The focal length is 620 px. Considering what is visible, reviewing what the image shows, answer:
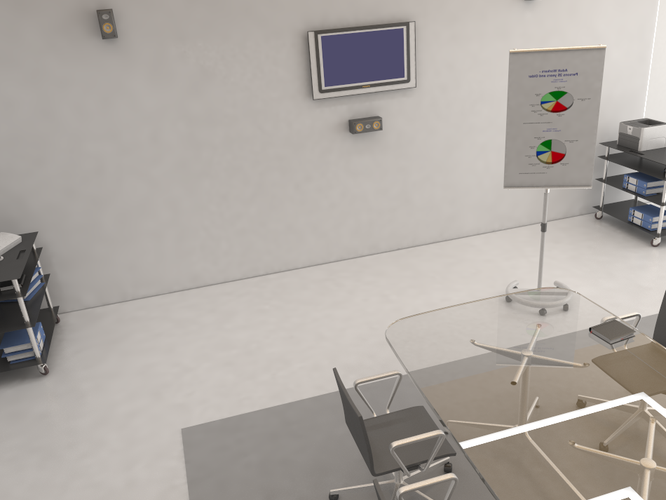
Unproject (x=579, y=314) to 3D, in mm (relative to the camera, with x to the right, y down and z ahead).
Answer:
(1471, 385, 3704)

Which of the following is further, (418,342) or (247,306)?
(247,306)

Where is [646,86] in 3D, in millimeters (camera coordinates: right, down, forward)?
(3368, -1758, 6684)

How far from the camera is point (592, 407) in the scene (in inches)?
115

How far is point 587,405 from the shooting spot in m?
2.94

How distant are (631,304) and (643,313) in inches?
6.3

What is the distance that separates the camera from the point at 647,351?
3309 mm

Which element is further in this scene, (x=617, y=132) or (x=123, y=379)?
(x=617, y=132)

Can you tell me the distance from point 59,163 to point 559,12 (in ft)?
16.0

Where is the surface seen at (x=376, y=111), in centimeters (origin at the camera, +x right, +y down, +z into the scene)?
(41, -131, 591)

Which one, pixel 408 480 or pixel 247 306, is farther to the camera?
pixel 247 306

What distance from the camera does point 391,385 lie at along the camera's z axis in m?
4.39

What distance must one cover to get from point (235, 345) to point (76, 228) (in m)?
1.82

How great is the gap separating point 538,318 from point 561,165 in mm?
1628

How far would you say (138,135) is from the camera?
17.6 ft

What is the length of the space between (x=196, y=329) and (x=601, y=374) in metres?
3.33

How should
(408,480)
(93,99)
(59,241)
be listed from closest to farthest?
(408,480), (93,99), (59,241)

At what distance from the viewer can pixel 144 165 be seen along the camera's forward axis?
5.48 m

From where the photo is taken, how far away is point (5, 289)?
4610 mm

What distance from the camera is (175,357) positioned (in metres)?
4.92

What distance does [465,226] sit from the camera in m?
6.67

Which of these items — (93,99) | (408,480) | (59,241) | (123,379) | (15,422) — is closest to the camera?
(408,480)

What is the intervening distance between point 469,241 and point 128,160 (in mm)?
3507
